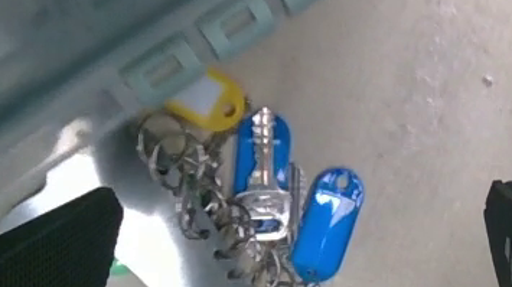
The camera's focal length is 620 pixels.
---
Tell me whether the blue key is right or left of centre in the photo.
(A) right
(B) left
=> (A) right
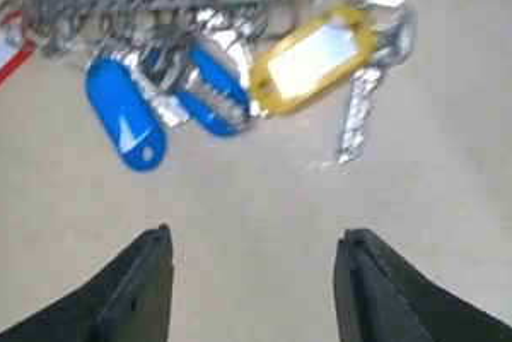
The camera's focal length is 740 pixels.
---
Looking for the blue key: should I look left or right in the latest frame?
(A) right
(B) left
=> (B) left
